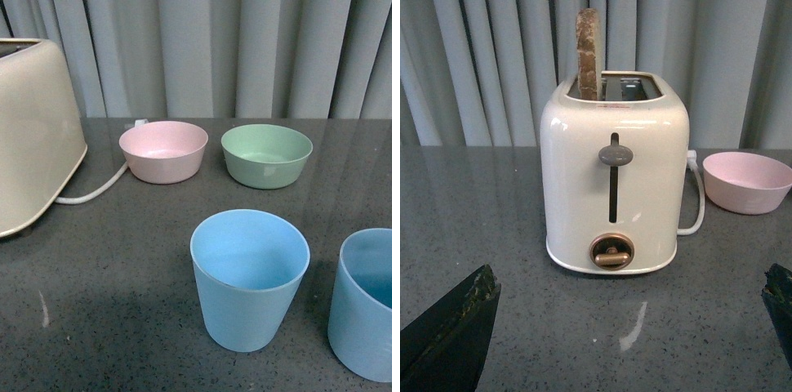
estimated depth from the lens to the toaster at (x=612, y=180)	0.25 m
